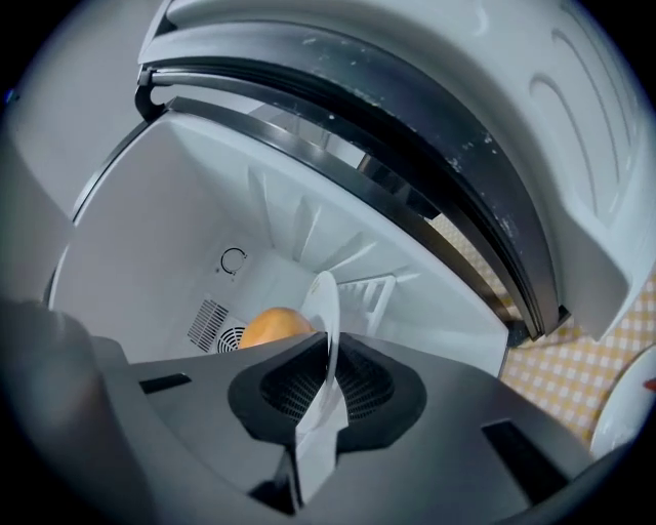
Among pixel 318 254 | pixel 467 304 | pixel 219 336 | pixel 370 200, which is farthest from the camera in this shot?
pixel 219 336

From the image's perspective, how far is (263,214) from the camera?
0.145 metres

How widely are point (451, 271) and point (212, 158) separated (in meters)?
0.200

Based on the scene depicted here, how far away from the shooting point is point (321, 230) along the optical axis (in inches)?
4.72

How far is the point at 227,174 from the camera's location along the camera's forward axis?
105 millimetres

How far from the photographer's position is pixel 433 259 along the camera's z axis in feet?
0.307

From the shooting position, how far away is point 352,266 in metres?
0.156

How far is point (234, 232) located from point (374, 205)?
0.257 m

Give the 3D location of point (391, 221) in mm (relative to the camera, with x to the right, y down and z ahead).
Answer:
(37, -22, 88)

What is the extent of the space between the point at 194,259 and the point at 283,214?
0.590 feet

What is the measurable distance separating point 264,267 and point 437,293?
254mm

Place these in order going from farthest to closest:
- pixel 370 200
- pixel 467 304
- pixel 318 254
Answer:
pixel 318 254 → pixel 467 304 → pixel 370 200

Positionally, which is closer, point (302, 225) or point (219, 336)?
point (302, 225)

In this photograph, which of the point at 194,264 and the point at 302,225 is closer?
the point at 302,225

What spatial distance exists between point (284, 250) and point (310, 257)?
0.054 meters

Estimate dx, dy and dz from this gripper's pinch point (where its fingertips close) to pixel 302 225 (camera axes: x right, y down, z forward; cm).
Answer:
(-1.5, -8.1, 2.1)

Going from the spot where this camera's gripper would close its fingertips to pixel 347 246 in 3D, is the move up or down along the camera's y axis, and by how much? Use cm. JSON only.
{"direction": "up", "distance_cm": 6.3}

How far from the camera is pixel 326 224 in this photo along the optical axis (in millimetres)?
108

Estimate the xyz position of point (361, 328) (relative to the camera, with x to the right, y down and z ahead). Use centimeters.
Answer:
(2.8, 6.1, 12.6)

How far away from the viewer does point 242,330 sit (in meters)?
0.225

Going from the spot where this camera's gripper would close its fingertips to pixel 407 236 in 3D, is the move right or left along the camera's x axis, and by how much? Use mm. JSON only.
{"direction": "right", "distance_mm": 55}

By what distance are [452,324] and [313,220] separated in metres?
0.213

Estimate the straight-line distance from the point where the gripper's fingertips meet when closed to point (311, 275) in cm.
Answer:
17.3

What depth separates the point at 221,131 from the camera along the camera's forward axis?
0.072 metres

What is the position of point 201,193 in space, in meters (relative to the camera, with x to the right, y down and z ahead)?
(-0.148, -0.076, 0.142)

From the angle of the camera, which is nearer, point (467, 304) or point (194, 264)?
point (467, 304)

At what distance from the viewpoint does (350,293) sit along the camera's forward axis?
19.1 cm
